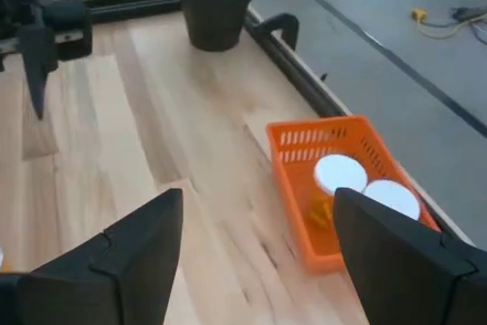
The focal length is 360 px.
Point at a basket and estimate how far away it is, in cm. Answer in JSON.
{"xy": [304, 139], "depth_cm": 38.7}
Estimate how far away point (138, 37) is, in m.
0.589
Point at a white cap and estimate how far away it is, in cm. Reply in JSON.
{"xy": [384, 191], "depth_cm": 30.0}
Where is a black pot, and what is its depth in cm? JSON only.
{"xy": [213, 6], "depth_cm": 49.5}
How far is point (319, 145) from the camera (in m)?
0.394
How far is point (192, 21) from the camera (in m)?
0.531
